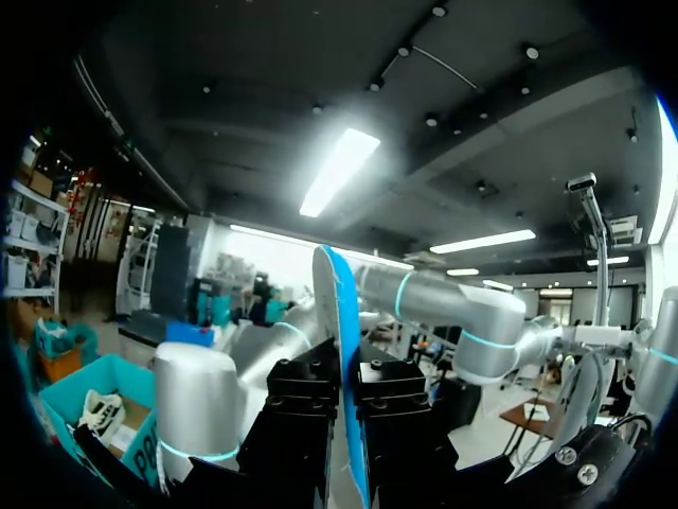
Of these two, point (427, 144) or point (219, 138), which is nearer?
point (427, 144)

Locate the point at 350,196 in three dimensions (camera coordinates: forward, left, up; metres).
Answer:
(3.859, -0.084, 1.131)

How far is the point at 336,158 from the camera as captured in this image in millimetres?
1867

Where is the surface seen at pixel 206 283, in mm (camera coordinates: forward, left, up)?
(1621, 1174, -193)

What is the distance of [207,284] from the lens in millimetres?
1624

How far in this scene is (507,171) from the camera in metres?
2.17

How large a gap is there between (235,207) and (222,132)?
8.514 ft

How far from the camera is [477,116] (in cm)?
145.1

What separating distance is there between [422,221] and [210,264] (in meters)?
4.79

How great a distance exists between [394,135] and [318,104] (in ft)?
3.06

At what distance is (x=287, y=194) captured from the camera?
13.337 ft

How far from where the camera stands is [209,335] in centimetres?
119.9

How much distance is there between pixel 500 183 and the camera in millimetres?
2481

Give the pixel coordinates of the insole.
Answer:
(341, 319)

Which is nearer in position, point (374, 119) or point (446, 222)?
point (374, 119)

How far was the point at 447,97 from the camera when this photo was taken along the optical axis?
1514 mm

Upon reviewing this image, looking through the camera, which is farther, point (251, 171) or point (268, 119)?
point (251, 171)

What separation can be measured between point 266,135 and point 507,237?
154.76 inches
